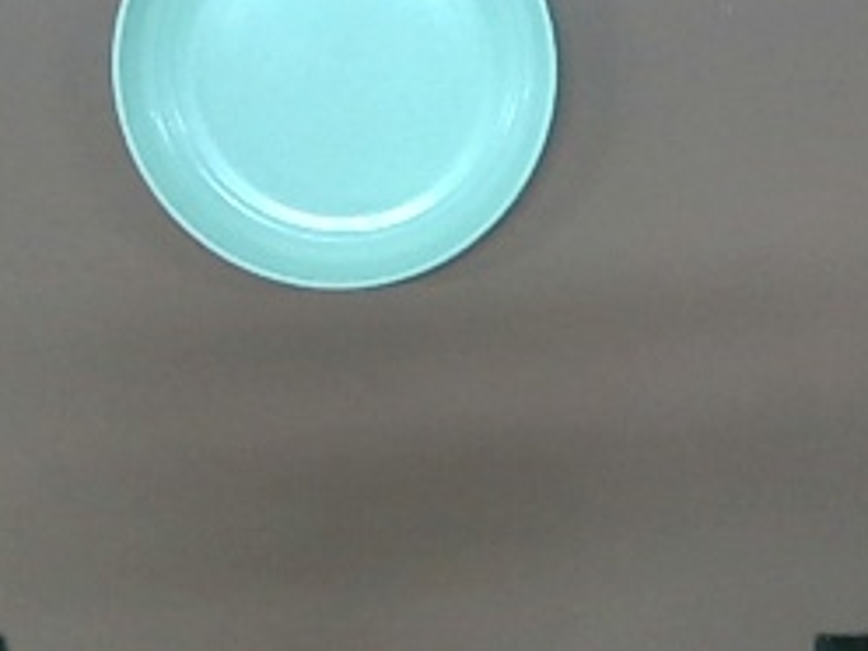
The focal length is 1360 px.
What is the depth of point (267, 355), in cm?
64.7
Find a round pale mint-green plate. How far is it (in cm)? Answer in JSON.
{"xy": [330, 57], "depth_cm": 62.1}
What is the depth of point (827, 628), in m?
0.672
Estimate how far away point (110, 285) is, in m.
0.641
